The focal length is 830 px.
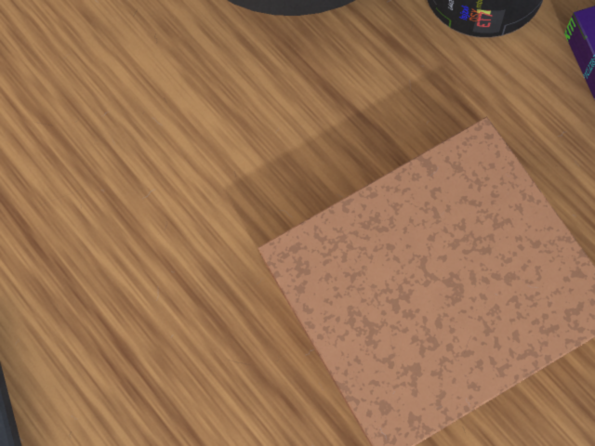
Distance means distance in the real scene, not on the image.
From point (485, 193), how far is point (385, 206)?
0.05 metres

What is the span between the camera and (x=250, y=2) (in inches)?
20.40

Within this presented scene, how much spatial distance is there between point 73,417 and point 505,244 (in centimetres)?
25.3

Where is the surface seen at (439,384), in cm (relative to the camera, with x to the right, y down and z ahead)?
(7.0, 8.0, 41.1)

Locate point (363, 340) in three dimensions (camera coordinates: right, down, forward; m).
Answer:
(0.033, 0.060, 0.421)

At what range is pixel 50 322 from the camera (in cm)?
47.9

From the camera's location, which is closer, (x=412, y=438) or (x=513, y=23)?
(x=412, y=438)

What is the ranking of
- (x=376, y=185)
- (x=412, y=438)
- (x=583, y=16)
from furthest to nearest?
(x=583, y=16) → (x=376, y=185) → (x=412, y=438)

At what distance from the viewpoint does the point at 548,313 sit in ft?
1.37

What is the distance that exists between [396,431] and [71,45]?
316 millimetres

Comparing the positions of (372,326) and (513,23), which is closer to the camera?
(372,326)

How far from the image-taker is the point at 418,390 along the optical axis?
411 mm

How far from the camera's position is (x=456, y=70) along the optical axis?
505mm

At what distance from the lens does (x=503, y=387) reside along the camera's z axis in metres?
0.41

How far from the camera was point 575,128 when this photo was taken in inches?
19.20

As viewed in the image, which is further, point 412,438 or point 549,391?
point 549,391

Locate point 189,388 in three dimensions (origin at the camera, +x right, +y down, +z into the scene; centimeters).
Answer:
(-6.0, 9.2, 46.1)

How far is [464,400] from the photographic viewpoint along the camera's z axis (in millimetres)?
408

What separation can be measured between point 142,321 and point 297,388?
9.7 cm

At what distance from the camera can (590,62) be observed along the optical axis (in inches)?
18.90

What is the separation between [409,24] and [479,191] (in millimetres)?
135

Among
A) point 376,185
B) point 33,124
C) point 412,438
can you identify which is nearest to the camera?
point 412,438

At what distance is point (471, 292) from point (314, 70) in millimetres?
176
